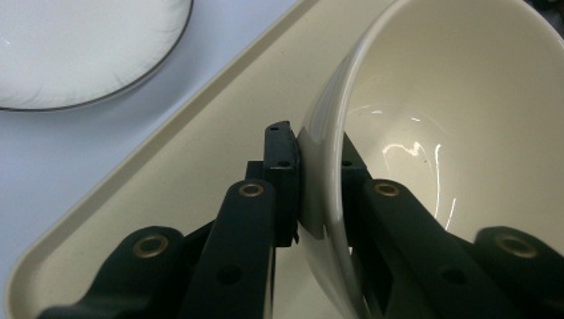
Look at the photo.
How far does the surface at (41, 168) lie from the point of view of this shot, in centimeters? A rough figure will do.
18
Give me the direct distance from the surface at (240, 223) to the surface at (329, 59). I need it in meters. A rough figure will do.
0.21
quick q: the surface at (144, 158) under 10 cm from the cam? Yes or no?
No
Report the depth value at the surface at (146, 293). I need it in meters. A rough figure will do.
0.05
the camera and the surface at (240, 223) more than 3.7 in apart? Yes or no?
No
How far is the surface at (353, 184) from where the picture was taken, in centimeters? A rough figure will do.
8
